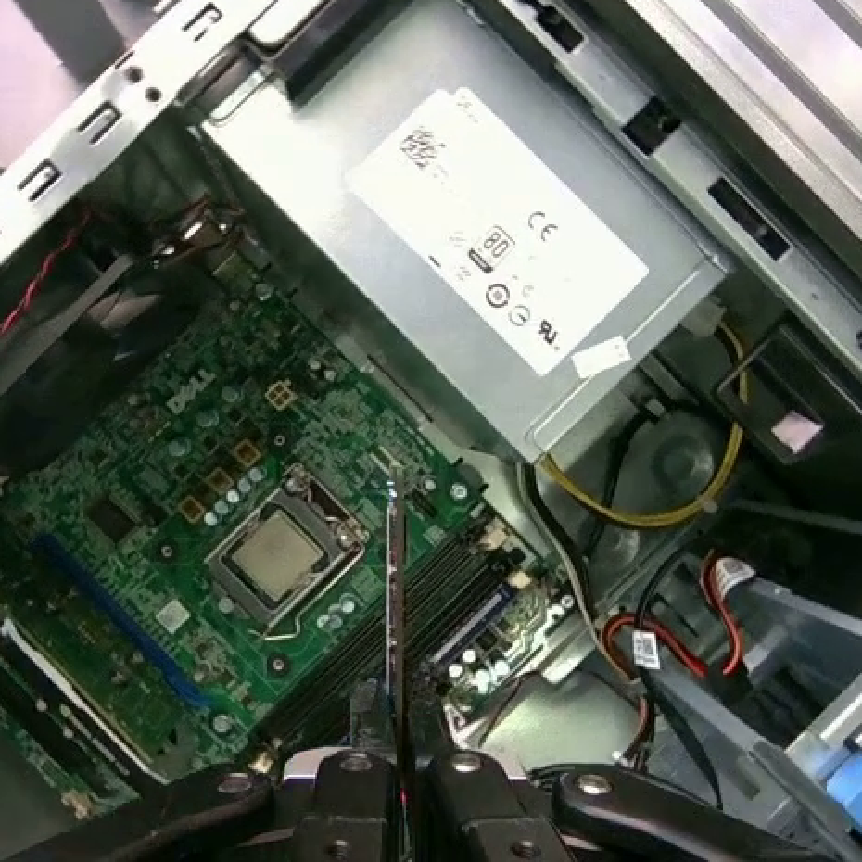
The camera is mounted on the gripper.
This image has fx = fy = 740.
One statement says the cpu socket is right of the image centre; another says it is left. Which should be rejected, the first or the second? the first
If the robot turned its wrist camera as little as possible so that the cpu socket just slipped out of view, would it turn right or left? right
